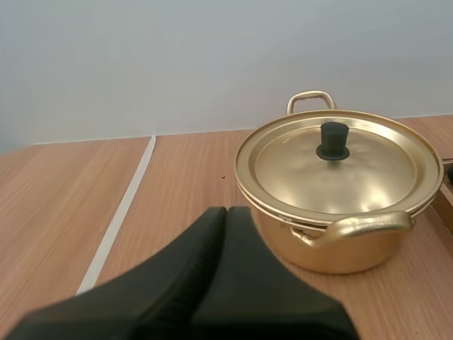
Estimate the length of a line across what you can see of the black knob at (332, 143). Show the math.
Physical span ≈ 3.2 cm
Edge pixels: (332, 122), (332, 160)
Span in the image = 160 - 122 = 38 px
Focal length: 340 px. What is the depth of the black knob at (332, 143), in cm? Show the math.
Depth = focal length * physical span / span in the image = 340 * 3.2 / 38 = 28.6 cm
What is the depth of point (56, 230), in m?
0.34
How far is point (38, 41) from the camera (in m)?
0.42
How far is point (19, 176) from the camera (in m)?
0.43
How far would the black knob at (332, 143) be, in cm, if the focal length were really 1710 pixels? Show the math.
Depth = focal length * physical span / span in the image = 1710 * 3.2 / 38 = 144.0 cm
